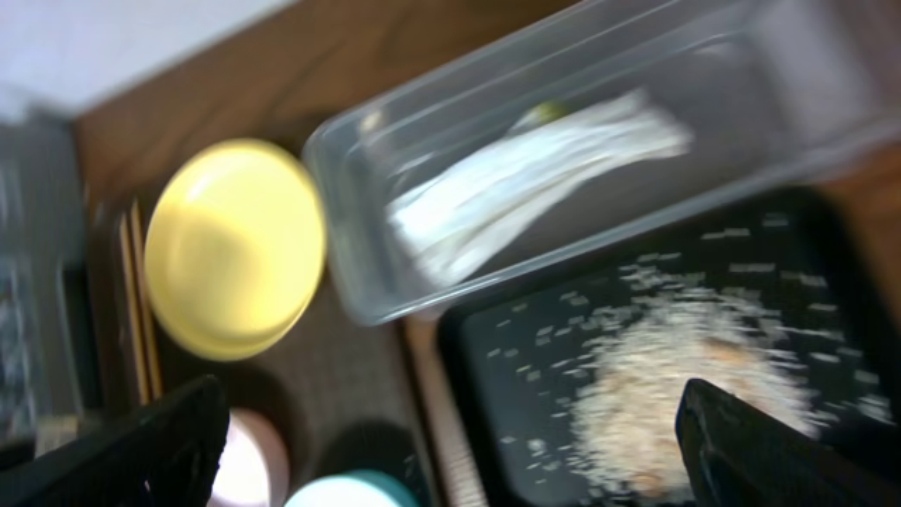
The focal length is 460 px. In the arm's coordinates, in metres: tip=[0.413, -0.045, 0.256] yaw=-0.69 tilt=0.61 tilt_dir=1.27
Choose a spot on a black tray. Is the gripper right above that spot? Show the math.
Black tray: pixel (798, 241)
Going straight down, the gripper lands at: (537, 341)
Gap right in the image: about 0.176 m
Gap up in the image: about 0.069 m
Image right, in the arm's axes = (cos(yaw), sin(yaw)) = (cos(-0.69), sin(-0.69)) = (0.771, -0.637)
Image up, in the arm's axes = (-sin(yaw), cos(yaw)) = (0.637, 0.771)
Move = gap right * image right + gap up * image up = 0.176 * (0.771, -0.637) + 0.069 * (0.637, 0.771) = (0.180, -0.059) m
Goal = tip + move = (0.413, -0.045) + (0.180, -0.059) = (0.593, -0.104) m
Distance to move = sqrt(0.180^2 + (-0.059)^2) = 0.189 m
Lined up (within 0.02 m)? 0.189 >= 0.02, so no
